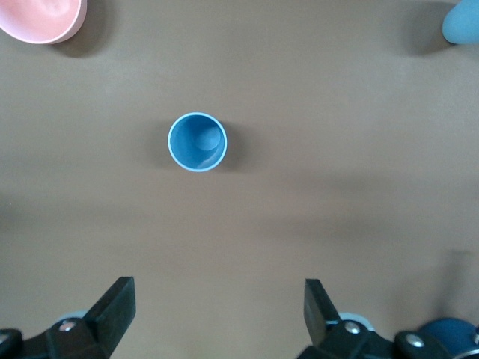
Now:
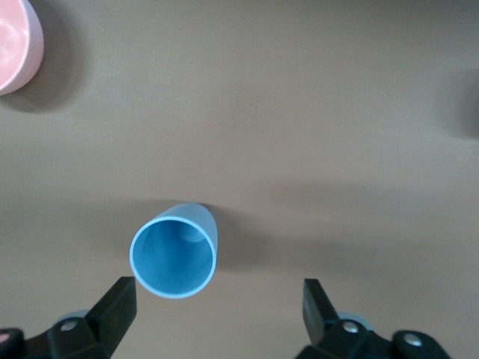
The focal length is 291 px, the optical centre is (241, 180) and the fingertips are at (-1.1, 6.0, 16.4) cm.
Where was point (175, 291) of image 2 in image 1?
[196, 167]
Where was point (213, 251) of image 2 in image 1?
[225, 141]
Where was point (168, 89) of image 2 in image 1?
[179, 32]
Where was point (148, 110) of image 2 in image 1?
[166, 49]
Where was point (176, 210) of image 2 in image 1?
[197, 114]
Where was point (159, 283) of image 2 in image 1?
[185, 163]
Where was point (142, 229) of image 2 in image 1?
[176, 122]
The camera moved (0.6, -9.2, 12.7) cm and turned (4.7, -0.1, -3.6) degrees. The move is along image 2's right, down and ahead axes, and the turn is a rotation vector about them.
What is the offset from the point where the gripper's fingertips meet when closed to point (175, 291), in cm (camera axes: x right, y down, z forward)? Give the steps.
Match in image 1: (196, 167)
Lens distortion: small
Without the rotation = (196, 167) rotated by (-4.7, 0.1, 3.6) degrees = (197, 188)
Disparity in y = 188 − 291 = -103 px
Pixels from centre = 188 − 180 = 8 px
Depth = (focal length × move down − pixels from centre × move ahead) / disparity = (291 × (-9.2) − 8 × 12.7) / (-103) = (-2677.2 − 101.6) / (-103) = -2778.8 / (-103) = 27.0 cm
Right of the camera = (x − centre x) × depth / focal length = (175 − 241) × 27.0 / 291 = -6.1 cm
Down from the camera = (y − centre y) × depth / focal length = (291 − 180) × 27.0 / 291 = 10.3 cm
From the fingertips = (right, down, depth) − fingertips = (-6.1, 10.3, 27.0) − (-1.1, 6.0, 16.4) = (-5.0, 4.3, 10.6) cm
Would closing now pinch that exact spot? no
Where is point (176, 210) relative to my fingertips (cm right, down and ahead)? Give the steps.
Match in image 1: (197, 114)
Lens distortion: small
Without the rotation = (197, 114) rotated by (-4.7, 0.1, 3.6) degrees = (202, 136)
Disparity in y = 136 − 210 = -74 px
Pixels from centre = 136 − 180 = -44 px
Depth = (focal length × move down − pixels from centre × move ahead) / disparity = (291 × (-9.2) − (-44) × 12.7) / (-74) = (-2677.2 − (-558.8)) / (-74) = -2118.4 / (-74) = 28.6 cm
Right of the camera = (x − centre x) × depth / focal length = (176 − 241) × 28.6 / 291 = -6.4 cm
Down from the camera = (y − centre y) × depth / focal length = (210 − 180) × 28.6 / 291 = 2.9 cm
From the fingertips = (right, down, depth) − fingertips = (-6.4, 2.9, 28.6) − (-1.1, 6.0, 16.4) = (-5.3, -3.1, 12.2) cm
Would closing now pinch that exact spot? no
